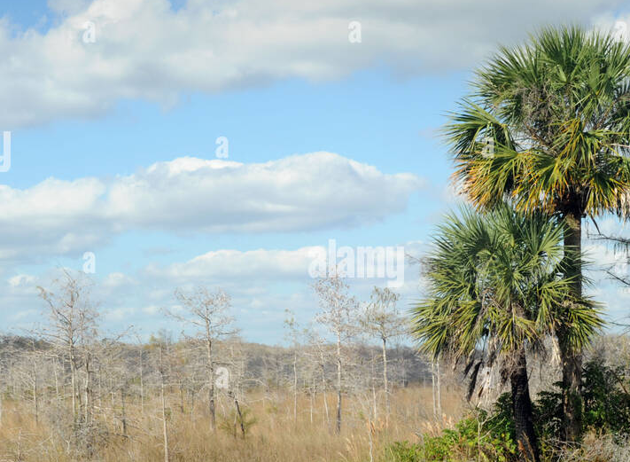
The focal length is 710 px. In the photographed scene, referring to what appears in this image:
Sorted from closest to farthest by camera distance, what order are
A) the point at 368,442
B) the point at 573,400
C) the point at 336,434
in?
the point at 573,400, the point at 368,442, the point at 336,434

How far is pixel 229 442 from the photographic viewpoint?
1601 centimetres

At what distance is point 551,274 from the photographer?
458 inches

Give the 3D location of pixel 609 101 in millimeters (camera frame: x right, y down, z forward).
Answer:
(5278, -2305, 12782)

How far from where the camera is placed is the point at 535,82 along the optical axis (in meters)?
13.2

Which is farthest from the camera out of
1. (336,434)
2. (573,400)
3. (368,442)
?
(336,434)

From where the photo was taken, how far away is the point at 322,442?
16036mm

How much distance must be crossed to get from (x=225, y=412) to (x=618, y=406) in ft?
35.9

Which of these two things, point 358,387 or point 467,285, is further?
point 358,387

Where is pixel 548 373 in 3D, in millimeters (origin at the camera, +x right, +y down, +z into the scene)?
(5593, 3398, 16484)

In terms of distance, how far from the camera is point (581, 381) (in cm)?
1194

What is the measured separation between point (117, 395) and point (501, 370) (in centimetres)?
816

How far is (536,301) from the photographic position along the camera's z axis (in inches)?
450

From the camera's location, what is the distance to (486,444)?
38.9 feet

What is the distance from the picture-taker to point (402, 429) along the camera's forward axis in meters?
15.9

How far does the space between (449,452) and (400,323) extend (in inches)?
283

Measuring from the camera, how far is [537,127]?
13.1m

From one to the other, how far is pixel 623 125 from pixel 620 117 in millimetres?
398

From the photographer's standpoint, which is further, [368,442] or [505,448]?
[368,442]

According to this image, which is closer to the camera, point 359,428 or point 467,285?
point 467,285

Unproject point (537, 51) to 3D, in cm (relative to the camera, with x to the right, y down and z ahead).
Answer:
(410, -327, 1328)

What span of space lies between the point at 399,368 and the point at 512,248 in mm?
33036

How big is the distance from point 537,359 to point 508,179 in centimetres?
332
